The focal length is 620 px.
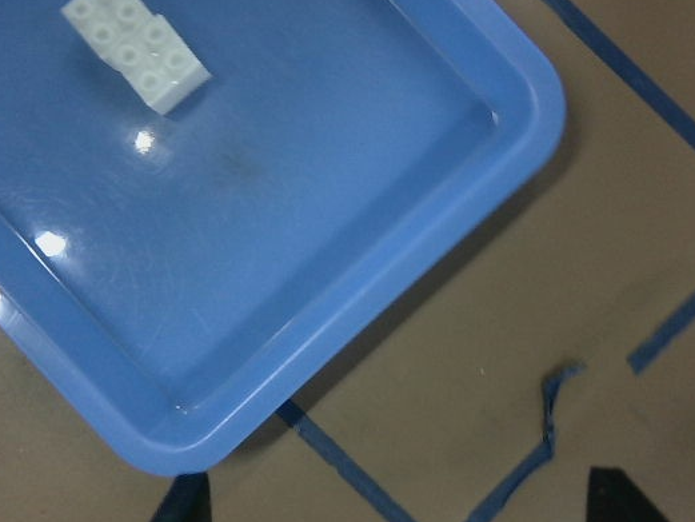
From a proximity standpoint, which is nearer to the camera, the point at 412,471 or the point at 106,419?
the point at 106,419

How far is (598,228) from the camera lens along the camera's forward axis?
303 mm

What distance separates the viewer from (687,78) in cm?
30.2

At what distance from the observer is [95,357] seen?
0.971 feet

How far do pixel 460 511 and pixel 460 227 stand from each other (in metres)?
0.142

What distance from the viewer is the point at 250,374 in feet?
0.981

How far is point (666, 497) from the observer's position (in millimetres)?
302

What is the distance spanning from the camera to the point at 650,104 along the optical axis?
0.993 feet

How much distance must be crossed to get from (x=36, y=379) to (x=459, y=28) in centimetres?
26.6

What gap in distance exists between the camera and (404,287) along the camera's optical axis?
27.6 centimetres

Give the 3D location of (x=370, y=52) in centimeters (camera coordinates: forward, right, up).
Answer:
(30.4, 1.1, 10.2)

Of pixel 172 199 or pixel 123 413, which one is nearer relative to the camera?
pixel 123 413

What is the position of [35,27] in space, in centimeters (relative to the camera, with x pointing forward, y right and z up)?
(31.0, -15.7, 11.7)

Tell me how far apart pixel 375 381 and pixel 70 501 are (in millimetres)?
165

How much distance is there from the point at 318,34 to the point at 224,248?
4.54 inches

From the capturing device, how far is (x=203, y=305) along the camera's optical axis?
1.008 feet

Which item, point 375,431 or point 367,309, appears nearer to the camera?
point 367,309

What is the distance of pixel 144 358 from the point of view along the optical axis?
1.009 feet

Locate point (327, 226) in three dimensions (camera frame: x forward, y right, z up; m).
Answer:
(0.306, -0.010, 0.017)

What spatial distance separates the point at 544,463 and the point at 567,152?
15.3 centimetres

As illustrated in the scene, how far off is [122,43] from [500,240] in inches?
8.02
